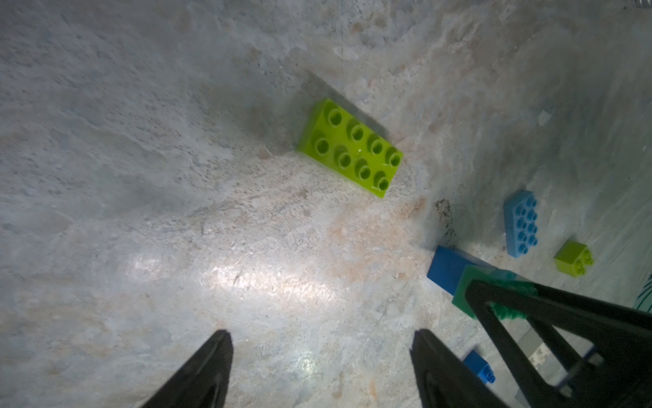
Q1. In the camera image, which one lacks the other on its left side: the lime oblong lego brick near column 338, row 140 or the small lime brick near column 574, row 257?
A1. the lime oblong lego brick

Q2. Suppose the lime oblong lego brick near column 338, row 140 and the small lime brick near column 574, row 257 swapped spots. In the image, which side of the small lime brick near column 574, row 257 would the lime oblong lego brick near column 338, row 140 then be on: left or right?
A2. right

